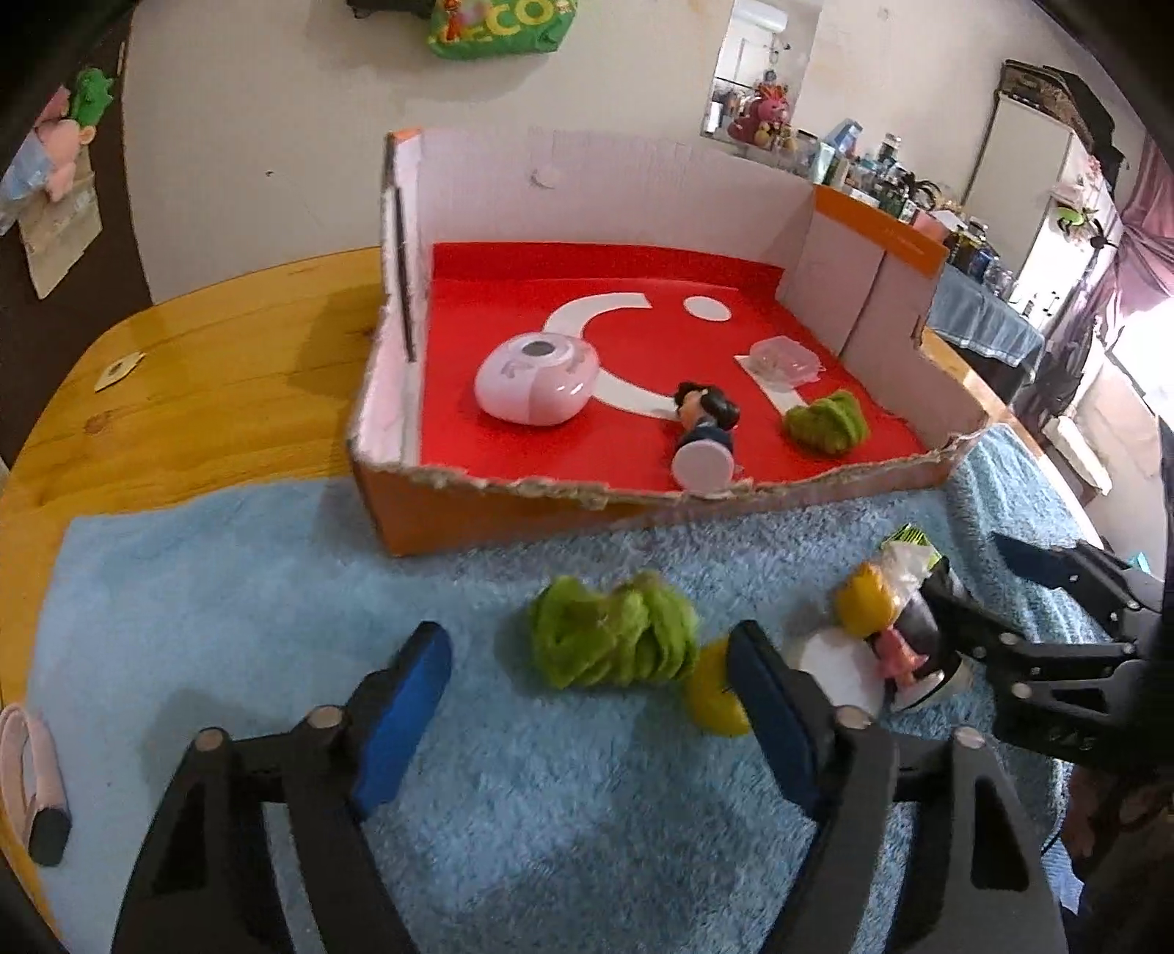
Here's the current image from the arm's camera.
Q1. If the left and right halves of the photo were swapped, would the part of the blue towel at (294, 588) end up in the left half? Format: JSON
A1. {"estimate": "no"}

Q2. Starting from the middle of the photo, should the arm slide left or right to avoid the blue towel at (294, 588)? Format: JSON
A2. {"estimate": "right"}

